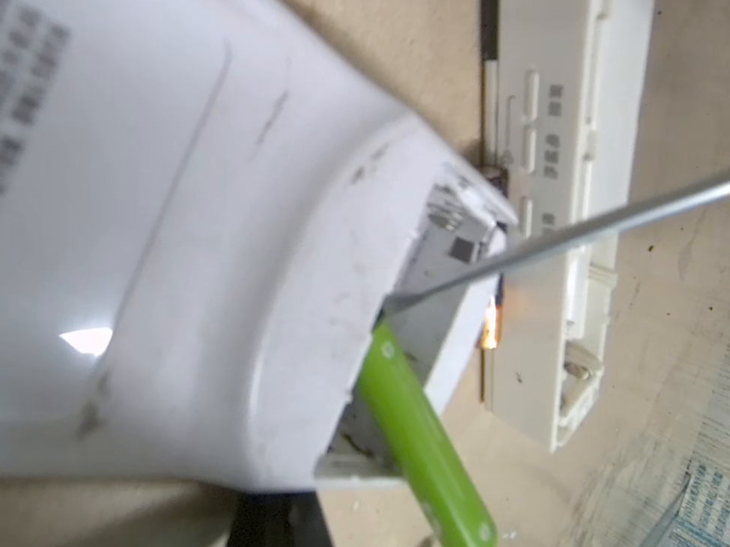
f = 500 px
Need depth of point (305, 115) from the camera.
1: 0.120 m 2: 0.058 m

2

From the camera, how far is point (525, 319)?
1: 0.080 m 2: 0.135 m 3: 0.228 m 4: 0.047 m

2

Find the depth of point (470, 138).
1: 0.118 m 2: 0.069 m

1

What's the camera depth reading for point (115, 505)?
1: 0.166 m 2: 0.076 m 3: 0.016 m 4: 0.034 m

2

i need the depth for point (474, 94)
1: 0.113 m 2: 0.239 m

1

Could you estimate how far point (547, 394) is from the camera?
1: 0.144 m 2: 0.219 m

1

